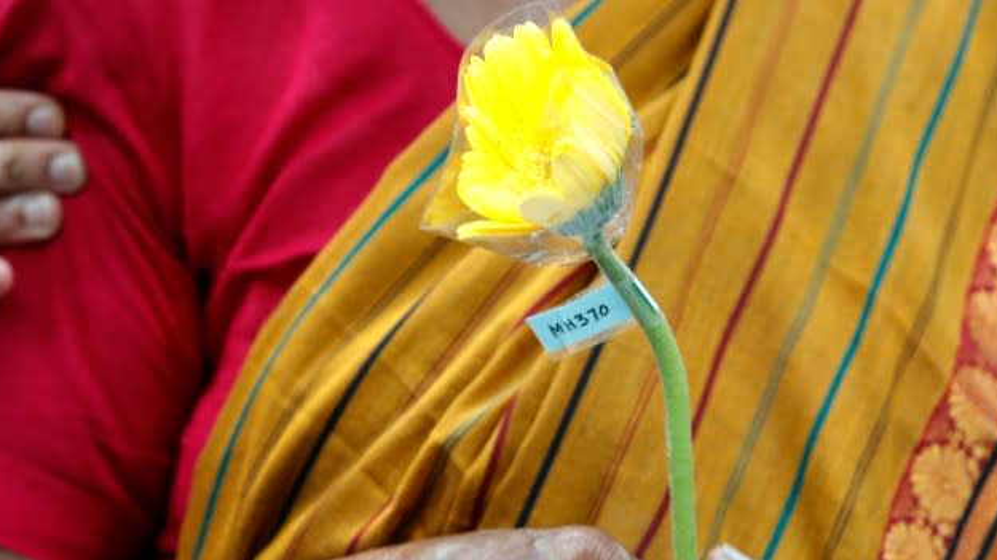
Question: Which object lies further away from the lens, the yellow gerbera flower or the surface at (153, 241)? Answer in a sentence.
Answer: Comparing the surface at (153, 241) and the yellow gerbera flower, the more distant object is the surface at (153, 241).

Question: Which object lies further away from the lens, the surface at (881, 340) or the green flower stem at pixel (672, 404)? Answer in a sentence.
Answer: Comparing the green flower stem at pixel (672, 404) and the surface at (881, 340), the more distant object is the surface at (881, 340).

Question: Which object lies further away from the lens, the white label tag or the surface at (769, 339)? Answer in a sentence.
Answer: Comparing the surface at (769, 339) and the white label tag, the more distant object is the surface at (769, 339).

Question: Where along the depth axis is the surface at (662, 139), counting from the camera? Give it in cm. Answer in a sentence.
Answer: The camera sees the surface at (662, 139) at a depth of 80.2 cm.

